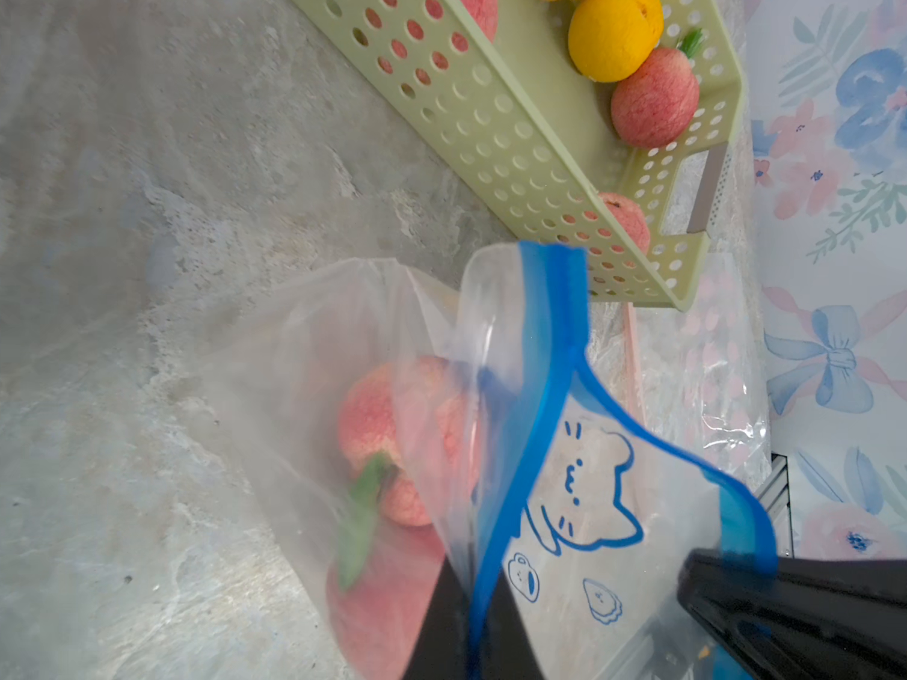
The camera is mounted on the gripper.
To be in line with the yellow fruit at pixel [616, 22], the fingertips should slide 97 millimeters right.
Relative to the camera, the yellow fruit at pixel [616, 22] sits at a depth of 274 millimeters.
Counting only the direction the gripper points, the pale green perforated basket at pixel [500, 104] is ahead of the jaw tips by 148 millimeters.
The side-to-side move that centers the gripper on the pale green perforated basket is 12 millimeters right.
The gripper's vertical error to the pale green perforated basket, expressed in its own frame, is 89 millimeters up.
